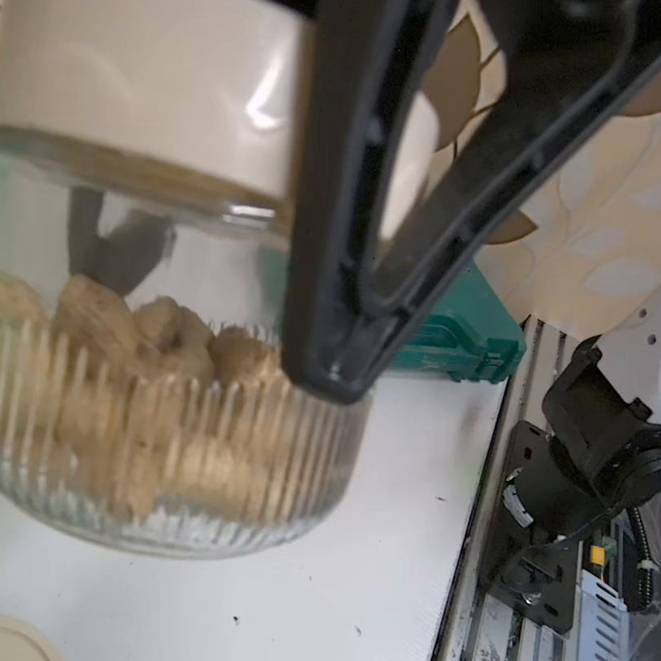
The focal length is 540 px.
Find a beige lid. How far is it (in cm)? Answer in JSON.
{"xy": [156, 65], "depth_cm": 7.7}
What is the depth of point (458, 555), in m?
0.420
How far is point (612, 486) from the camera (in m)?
0.373
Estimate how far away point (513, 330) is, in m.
0.554
